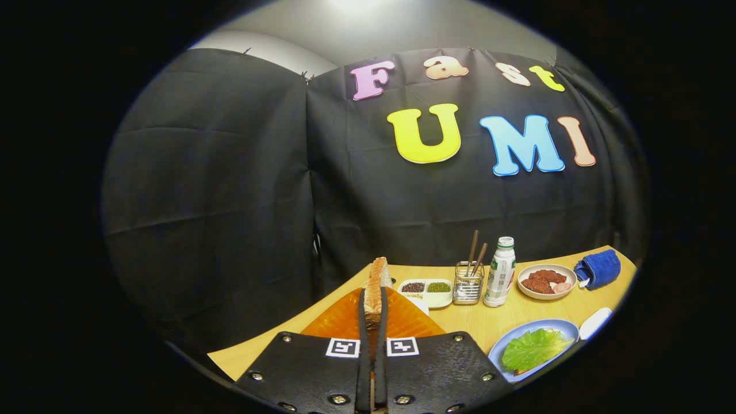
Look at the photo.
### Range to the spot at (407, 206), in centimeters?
77.1

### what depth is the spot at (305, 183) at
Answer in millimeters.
902

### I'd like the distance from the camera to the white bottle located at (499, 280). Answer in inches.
13.0

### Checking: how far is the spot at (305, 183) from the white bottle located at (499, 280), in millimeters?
918

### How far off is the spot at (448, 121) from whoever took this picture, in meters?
0.681

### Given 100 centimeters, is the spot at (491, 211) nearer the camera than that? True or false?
True

